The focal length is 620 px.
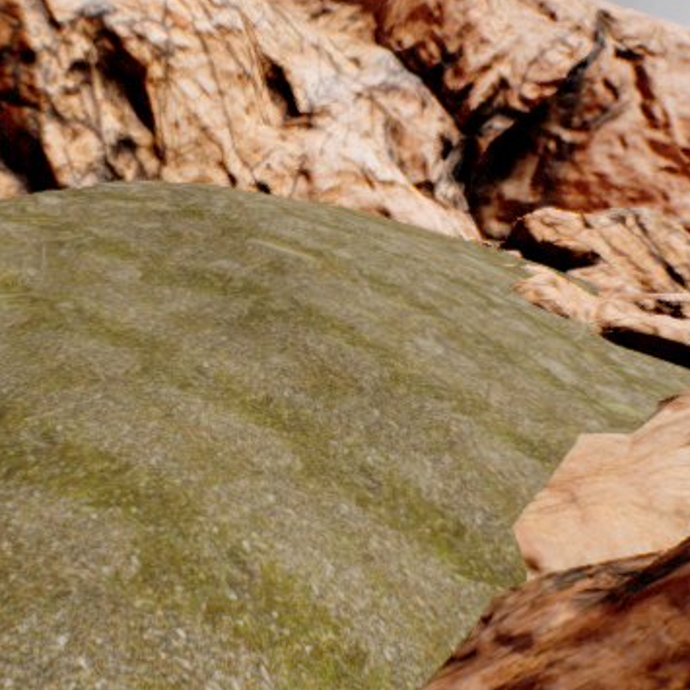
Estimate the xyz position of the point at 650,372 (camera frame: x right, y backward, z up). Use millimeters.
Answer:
(7284, -16015, -665)

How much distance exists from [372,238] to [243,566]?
13.8m

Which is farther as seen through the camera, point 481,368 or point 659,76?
point 659,76

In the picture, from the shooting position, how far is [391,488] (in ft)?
28.6

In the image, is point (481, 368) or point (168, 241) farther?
point (168, 241)

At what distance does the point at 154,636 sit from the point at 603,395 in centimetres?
1100

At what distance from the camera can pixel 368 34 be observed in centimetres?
3615

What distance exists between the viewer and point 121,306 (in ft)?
39.6

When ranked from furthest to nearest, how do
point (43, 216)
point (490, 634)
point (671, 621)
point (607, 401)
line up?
point (43, 216)
point (607, 401)
point (490, 634)
point (671, 621)

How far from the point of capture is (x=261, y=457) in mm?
8205

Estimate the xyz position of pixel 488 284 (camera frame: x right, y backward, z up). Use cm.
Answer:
(398, -1822, 170)

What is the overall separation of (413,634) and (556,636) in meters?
1.86

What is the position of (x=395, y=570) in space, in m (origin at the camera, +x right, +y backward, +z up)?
(0.55, -7.24, -2.59)

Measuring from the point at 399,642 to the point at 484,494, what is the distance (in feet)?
10.7

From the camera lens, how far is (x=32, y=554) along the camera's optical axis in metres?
5.61

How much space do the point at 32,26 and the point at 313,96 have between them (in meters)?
14.6

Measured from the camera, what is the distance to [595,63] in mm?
38094

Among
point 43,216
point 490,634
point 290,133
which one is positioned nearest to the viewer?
point 490,634

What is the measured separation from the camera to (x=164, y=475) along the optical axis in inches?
281

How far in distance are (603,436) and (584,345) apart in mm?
5039

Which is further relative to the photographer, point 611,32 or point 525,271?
point 611,32

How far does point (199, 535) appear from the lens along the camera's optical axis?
637 centimetres

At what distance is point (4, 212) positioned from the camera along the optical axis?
54.2 feet
